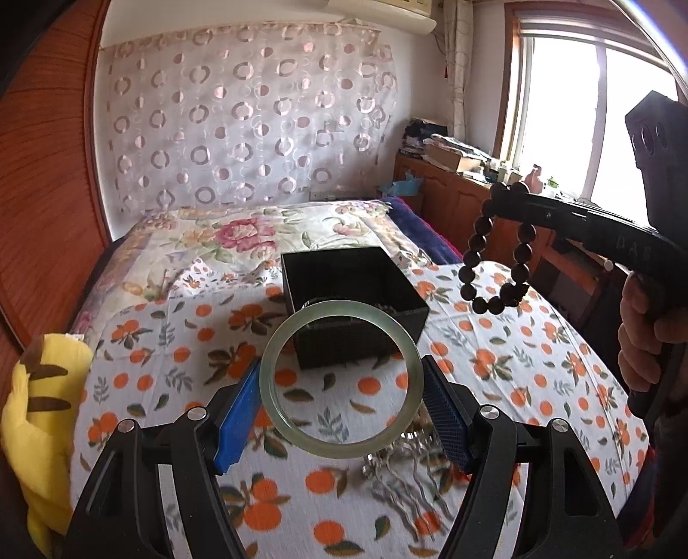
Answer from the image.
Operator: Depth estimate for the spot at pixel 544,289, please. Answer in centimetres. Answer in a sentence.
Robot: In this image, the depth of the spot at pixel 544,289 is roughly 126.7 centimetres.
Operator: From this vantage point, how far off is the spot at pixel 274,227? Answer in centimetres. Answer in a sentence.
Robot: The spot at pixel 274,227 is at a depth of 110.0 centimetres.
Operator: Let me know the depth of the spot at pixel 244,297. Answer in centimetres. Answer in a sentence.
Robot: Seen from the camera, the spot at pixel 244,297 lies at a depth of 32.0 centimetres.
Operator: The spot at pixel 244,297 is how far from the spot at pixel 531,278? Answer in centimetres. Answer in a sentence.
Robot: Between the spot at pixel 531,278 and the spot at pixel 244,297, the distance is 140.4 centimetres.
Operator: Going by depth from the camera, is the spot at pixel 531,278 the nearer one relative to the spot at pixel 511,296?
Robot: no
